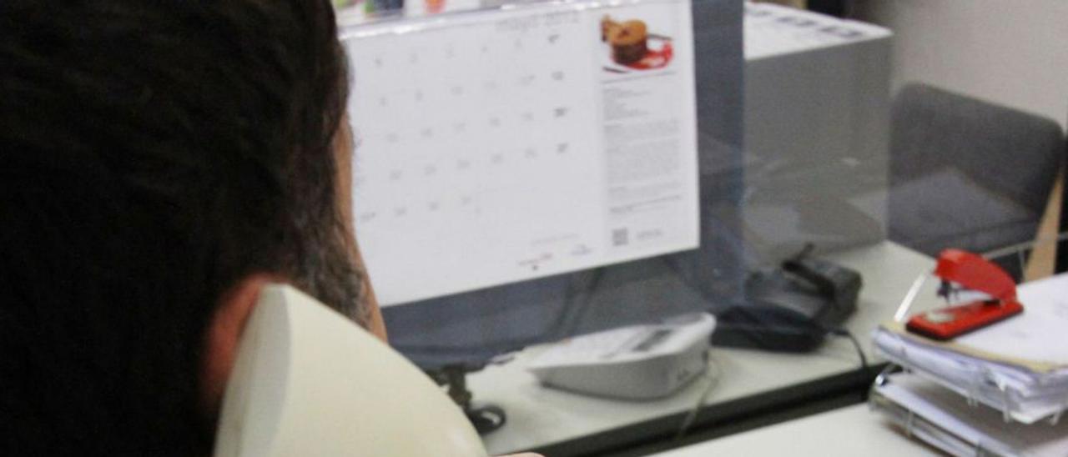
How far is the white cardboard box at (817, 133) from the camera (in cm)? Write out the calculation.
Opposite edges: (769, 3), (769, 264)
True size ~ 34.1 cm
Size in pixels = 264 - 3 = 261 px
Focal length ~ 2320 px
Depth = focal length * true size / size in pixels = 2320 * 34.1 / 261 = 303.1 cm
